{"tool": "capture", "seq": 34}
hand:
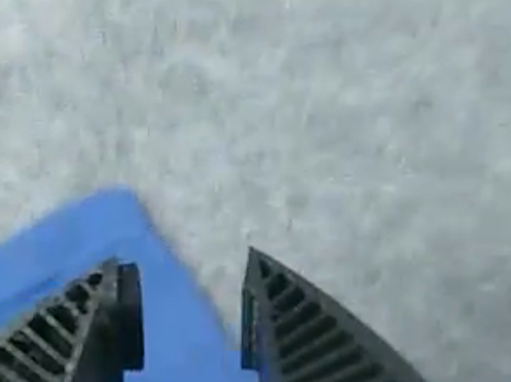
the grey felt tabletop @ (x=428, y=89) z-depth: 21.5 cm
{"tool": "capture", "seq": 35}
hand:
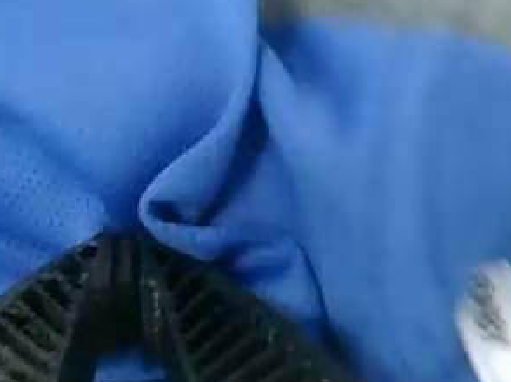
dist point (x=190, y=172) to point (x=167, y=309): 2.1 cm
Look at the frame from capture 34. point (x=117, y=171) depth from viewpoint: 22.5 cm
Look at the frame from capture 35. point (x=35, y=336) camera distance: 10.3 cm
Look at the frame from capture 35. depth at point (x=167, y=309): 11.4 cm
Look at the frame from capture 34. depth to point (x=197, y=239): 21.3 cm
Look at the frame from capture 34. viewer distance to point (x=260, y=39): 23.3 cm
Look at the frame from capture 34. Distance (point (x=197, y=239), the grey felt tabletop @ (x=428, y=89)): 7.4 cm
